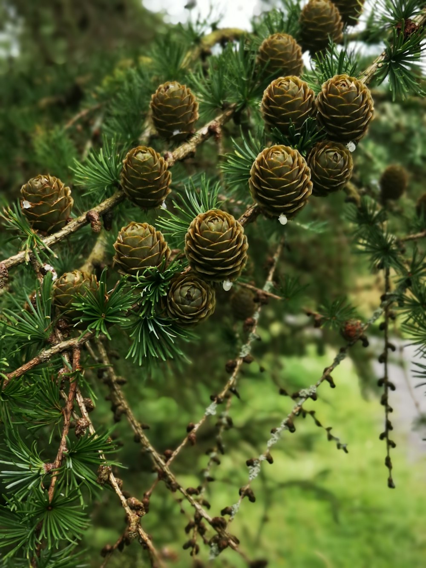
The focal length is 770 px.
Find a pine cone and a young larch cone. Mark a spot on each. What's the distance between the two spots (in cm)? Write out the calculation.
Pine cone: pixel (216, 246), depth ≈ 30.5 cm
Young larch cone: pixel (280, 181), depth ≈ 31.4 cm
Gap across the image ≈ 3.7 cm
Depth gap = 31.4 - 30.5 = 0.9 cm
Total distance = √(gap across the image² + depth gap²) = √(3.7² + 0.9²) = 3.8 cm
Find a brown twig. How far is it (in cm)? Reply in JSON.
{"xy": [237, 364], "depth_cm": 36.6}
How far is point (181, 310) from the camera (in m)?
0.311
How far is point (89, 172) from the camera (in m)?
0.343
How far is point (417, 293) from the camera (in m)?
0.366
